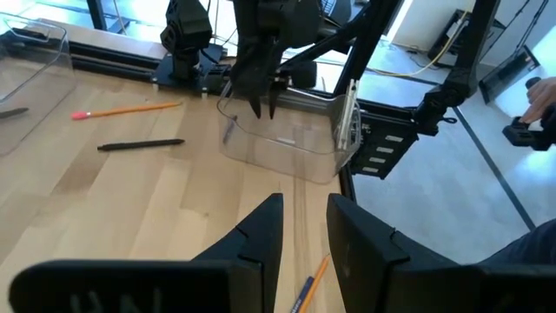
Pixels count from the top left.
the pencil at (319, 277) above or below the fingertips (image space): Below
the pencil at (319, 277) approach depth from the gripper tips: 24 centimeters
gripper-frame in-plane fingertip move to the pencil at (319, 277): Right by 5 centimeters; down by 26 centimeters
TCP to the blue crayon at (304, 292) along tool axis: 22 centimeters
